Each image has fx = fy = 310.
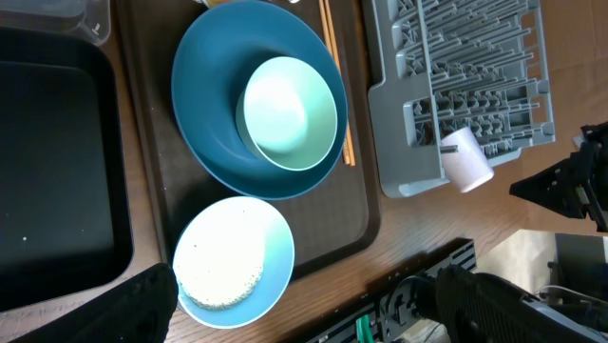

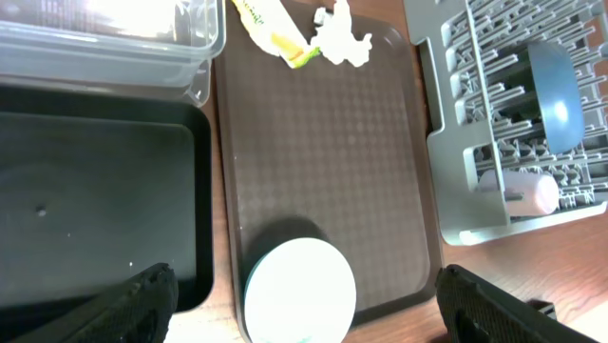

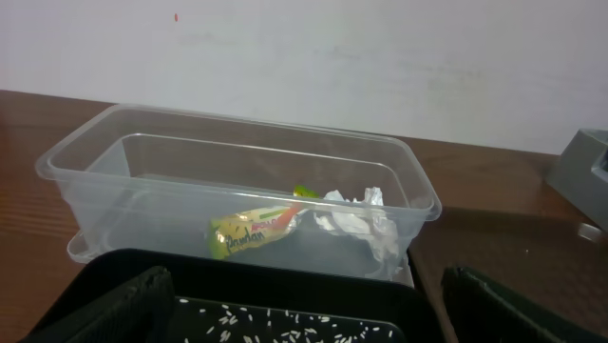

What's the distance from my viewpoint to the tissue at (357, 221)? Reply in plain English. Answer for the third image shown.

Roughly 247 mm.

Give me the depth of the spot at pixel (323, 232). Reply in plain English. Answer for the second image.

Depth: 372 mm.

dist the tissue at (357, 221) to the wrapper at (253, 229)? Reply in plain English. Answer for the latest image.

I'd say 84 mm.

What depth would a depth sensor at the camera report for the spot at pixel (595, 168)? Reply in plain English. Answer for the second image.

I'd say 661 mm.

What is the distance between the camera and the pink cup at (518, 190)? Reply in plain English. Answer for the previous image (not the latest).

Looks like 418 mm.

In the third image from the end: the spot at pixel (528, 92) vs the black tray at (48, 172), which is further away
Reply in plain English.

The spot at pixel (528, 92) is further away.

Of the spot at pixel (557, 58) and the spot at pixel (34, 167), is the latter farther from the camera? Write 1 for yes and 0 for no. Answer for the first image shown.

0

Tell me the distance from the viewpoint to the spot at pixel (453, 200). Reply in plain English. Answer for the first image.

It's about 601 mm away.

